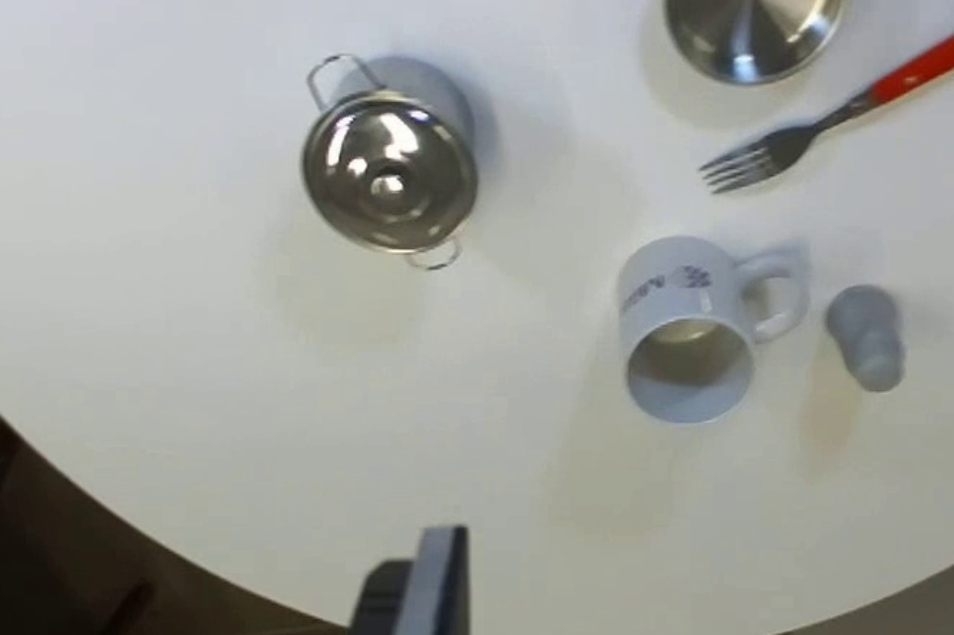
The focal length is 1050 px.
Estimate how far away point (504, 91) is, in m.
0.609
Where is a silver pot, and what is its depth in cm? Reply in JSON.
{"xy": [389, 158], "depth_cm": 55.4}
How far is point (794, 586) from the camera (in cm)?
84.1
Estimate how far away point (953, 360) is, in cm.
70.6
